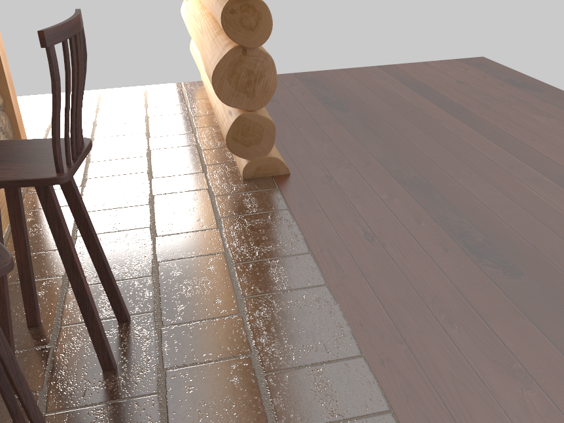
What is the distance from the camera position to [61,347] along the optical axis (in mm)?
2451

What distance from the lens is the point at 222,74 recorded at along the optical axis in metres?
3.56

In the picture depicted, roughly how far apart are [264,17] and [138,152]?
156 cm

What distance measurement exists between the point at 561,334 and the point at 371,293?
818 mm

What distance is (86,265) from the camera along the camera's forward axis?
119 inches

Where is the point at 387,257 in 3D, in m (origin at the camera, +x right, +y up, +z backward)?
(0.54, -0.24, -2.99)

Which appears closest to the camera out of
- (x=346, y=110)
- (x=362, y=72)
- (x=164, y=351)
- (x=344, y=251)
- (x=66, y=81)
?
(x=66, y=81)

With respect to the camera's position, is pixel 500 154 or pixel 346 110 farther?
pixel 346 110

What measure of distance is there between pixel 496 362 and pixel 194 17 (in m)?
3.82

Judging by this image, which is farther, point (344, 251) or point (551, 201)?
point (551, 201)

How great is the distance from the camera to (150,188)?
3.83 metres

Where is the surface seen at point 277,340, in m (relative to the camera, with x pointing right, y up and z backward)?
(-0.02, -0.55, -2.44)

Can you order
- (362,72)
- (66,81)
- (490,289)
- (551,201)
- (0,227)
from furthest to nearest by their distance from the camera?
(362,72) > (551,201) > (490,289) > (0,227) > (66,81)

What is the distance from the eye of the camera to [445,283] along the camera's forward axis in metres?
2.77

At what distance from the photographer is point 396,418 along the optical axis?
2.05 meters

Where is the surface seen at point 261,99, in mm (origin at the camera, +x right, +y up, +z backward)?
(-131, 708, -3692)

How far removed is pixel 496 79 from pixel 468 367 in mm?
4354

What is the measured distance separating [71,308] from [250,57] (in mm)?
1809

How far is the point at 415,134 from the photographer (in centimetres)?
456

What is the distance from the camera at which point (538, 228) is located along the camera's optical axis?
3210 mm

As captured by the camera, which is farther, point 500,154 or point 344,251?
point 500,154

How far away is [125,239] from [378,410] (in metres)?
1.77

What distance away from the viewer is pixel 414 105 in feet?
17.1
